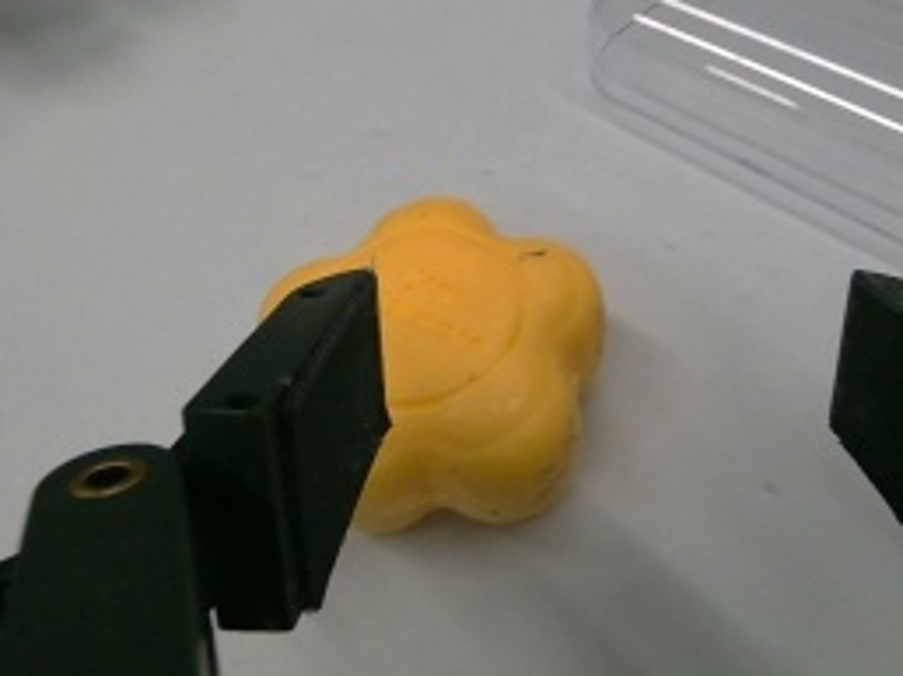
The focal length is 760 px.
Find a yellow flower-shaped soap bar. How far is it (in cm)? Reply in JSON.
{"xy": [491, 302], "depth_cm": 13.1}
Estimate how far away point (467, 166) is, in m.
0.203
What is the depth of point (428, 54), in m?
0.235
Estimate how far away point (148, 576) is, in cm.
5.6
